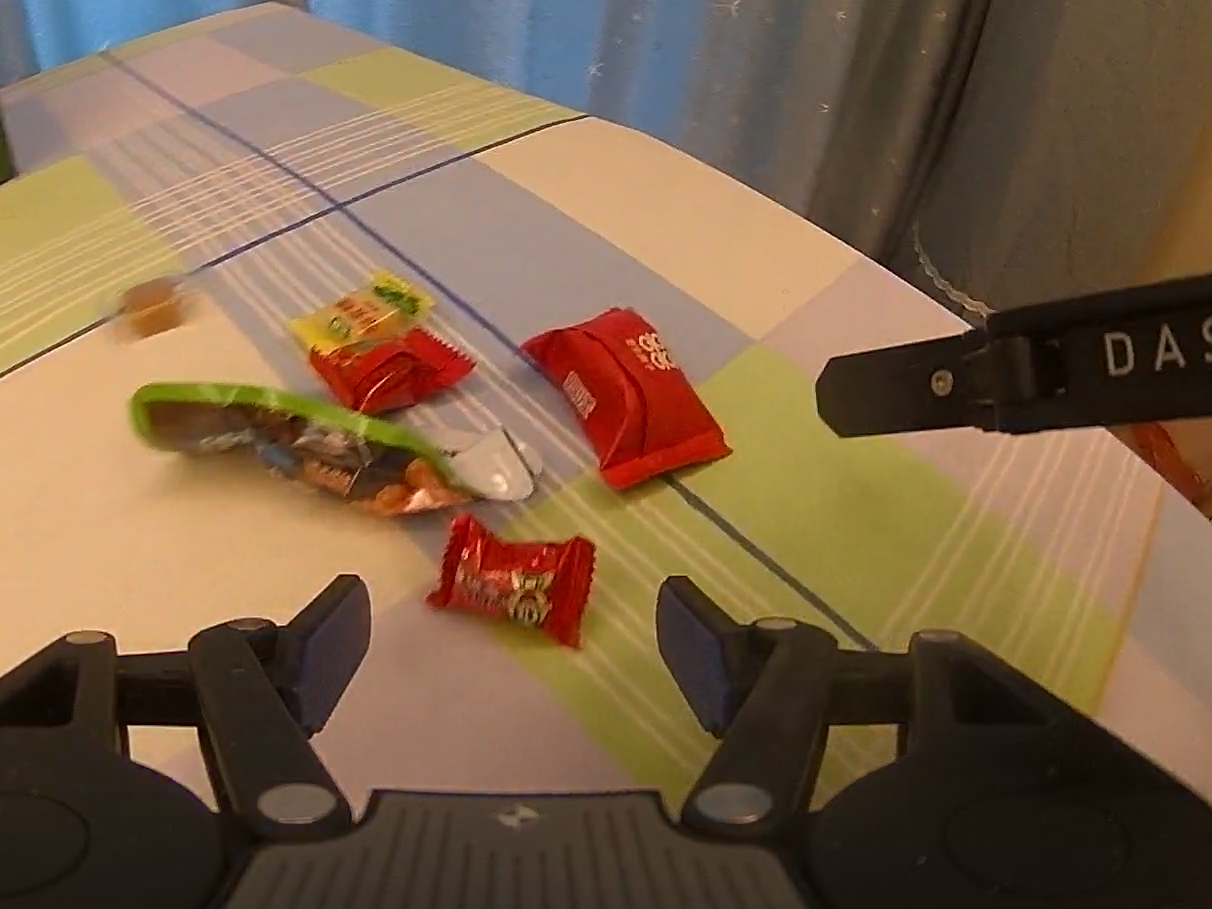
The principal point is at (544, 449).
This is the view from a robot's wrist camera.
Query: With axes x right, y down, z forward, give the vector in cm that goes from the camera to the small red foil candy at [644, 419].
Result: (3.8, 0.3, 22.0)
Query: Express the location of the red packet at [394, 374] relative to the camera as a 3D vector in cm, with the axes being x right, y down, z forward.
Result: (-3.8, -1.1, 22.8)
